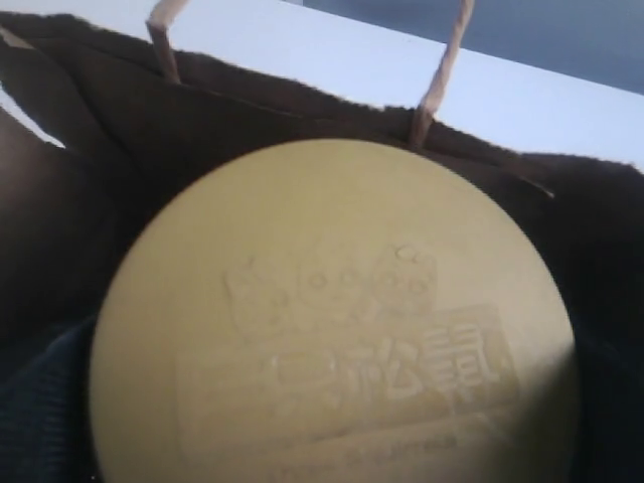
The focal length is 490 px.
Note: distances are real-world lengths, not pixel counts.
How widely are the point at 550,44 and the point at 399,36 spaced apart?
0.491 ft

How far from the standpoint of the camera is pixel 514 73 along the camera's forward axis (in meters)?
0.458

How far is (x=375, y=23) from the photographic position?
1.599 ft

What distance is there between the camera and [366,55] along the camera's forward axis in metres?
0.468

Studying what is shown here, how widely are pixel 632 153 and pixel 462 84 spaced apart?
0.154 metres

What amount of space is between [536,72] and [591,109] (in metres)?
0.057

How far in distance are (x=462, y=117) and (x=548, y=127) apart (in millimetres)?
74

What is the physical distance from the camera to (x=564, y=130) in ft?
1.423

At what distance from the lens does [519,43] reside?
488 millimetres

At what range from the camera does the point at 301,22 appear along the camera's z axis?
1.597ft

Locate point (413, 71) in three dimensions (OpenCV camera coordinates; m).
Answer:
(0.085, -0.138, 0.459)

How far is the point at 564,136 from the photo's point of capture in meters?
0.432

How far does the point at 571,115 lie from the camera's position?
439mm

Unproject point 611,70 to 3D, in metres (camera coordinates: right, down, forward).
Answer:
(0.276, -0.143, 0.476)

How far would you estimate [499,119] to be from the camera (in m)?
0.439

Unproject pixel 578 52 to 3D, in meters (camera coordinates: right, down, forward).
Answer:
(0.249, -0.164, 0.485)

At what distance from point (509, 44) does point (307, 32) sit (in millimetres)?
197

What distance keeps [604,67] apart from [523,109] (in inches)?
4.22
